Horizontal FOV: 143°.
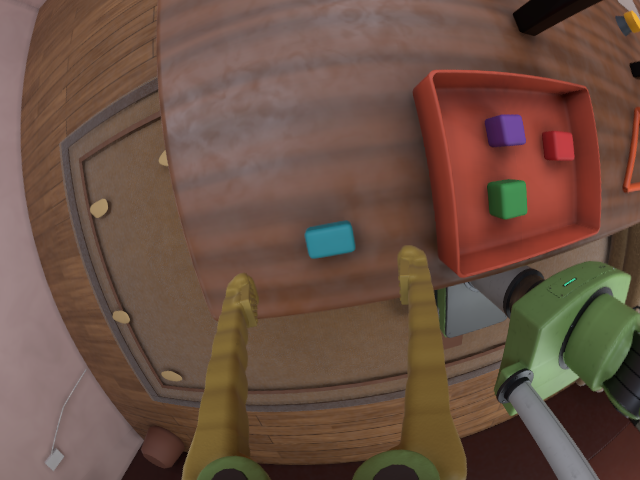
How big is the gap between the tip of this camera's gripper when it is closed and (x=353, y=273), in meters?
0.120

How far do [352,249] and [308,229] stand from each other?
0.048m

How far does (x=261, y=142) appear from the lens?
253 millimetres

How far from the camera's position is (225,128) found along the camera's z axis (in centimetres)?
25.0

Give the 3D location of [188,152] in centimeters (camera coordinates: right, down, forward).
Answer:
(-15.1, -10.1, 25.8)

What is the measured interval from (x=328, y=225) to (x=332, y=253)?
0.028 metres

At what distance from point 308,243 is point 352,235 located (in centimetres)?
4.4

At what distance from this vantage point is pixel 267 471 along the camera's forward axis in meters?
1.528

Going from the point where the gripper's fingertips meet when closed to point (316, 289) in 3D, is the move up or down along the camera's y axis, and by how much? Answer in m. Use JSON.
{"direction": "down", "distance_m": 0.032}

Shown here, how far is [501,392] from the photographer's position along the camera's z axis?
0.339m

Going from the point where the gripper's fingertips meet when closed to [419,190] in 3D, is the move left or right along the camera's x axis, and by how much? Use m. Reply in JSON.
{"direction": "right", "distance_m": 0.103}

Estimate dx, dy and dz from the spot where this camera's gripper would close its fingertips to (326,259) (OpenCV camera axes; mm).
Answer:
(3, -3, 112)

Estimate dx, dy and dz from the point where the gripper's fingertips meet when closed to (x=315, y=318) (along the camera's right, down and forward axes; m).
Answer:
(-0.025, 0.340, 0.986)

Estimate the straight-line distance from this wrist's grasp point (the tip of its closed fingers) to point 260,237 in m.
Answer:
0.132

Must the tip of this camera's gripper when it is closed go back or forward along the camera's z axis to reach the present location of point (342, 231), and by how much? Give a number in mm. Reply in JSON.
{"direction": "forward", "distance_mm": 76}

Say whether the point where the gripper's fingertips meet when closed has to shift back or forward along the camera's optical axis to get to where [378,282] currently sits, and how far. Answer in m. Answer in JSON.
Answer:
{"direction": "forward", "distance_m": 0.116}

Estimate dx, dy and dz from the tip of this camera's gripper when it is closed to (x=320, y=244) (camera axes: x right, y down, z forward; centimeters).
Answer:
(-0.4, -2.0, 8.1)

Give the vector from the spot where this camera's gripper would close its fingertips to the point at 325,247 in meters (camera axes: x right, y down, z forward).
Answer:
(0.001, -0.017, 0.081)

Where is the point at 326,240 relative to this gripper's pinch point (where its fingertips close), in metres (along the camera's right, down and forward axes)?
(0.002, -0.024, 0.079)

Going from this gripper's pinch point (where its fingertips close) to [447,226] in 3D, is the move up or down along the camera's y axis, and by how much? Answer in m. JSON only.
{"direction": "up", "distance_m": 0.038}
